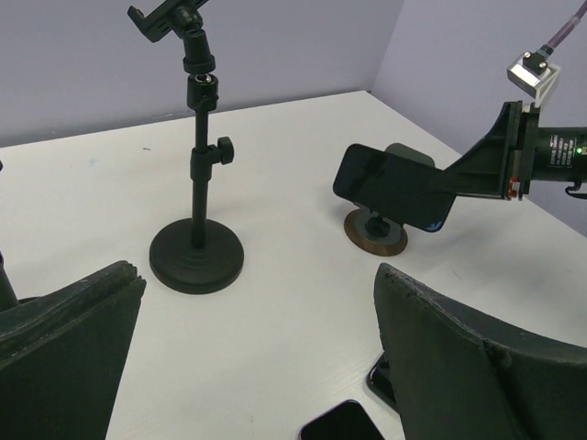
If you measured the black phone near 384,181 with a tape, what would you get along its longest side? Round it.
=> My estimate is 0.14 m.
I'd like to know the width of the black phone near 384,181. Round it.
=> It measures about 0.08 m.
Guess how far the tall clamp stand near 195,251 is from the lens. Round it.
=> 0.47 m or so.
